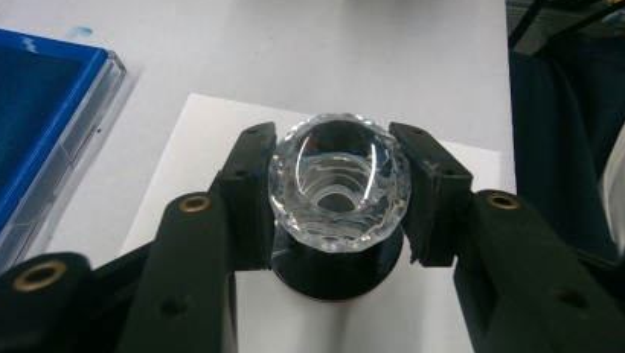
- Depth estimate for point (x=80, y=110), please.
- I'd say 14.4 centimetres.
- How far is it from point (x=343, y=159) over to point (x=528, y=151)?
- Around 18.6 centimetres, point to point.
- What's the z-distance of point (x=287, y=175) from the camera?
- Maybe 9.3 centimetres.
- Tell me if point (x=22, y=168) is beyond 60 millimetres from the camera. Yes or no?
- yes
